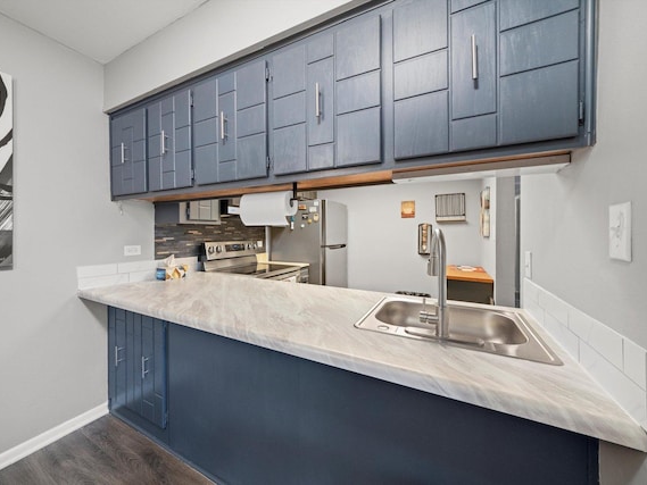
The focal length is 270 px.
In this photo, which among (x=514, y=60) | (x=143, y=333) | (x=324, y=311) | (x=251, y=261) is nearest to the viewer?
(x=514, y=60)

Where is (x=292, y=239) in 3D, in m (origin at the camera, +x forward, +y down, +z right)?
(3.57, -0.04, -0.42)

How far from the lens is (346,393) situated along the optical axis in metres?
1.04

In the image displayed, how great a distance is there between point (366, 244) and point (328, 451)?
10.8 feet

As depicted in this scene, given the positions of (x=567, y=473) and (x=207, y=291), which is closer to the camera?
(x=567, y=473)

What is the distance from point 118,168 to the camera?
2006mm

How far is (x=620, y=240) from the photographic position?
669 mm

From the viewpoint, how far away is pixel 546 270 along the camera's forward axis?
1.14 meters

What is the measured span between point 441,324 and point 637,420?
1.81ft

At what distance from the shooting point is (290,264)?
3.46 meters

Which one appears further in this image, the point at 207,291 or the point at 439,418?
the point at 207,291

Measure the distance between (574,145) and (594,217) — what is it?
0.23 meters

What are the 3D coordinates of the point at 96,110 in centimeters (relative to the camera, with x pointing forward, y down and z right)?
(197, -99, -171)

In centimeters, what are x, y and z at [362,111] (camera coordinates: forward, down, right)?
(116, -55, 16)

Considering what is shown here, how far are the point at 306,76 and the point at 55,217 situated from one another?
189cm

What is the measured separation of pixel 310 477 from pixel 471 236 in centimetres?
336

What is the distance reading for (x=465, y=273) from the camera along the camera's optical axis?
293 cm

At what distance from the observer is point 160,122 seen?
69.8 inches

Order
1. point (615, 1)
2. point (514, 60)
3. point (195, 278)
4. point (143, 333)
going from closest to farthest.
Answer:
1. point (615, 1)
2. point (514, 60)
3. point (143, 333)
4. point (195, 278)

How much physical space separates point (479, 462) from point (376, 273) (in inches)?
131

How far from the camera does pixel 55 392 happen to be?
176 centimetres

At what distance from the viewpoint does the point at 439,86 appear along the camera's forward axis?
1.02 meters

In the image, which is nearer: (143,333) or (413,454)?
(413,454)
